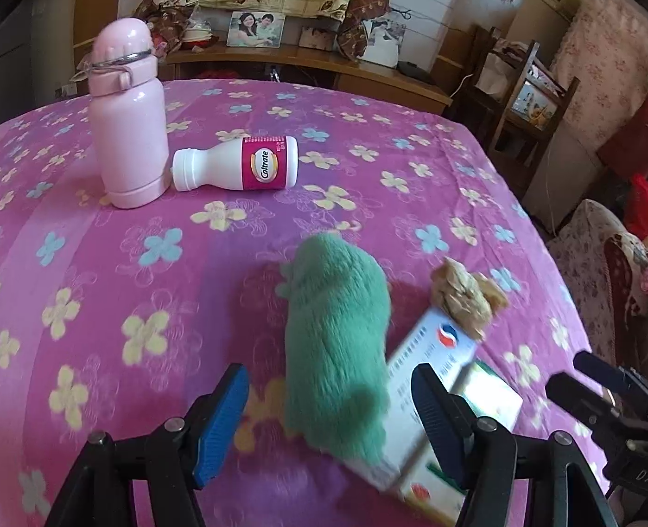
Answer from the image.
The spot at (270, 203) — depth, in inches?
Roughly 9.8 inches.
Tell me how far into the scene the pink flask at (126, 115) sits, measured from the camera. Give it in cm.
Roughly 15.2 centimeters.
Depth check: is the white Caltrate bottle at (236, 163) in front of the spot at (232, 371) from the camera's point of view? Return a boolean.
False
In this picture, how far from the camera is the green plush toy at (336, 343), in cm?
Roughly 12.6 centimeters.
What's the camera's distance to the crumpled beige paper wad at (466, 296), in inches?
Roughly 7.1 inches.
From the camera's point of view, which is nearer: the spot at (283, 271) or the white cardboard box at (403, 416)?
The white cardboard box at (403, 416).
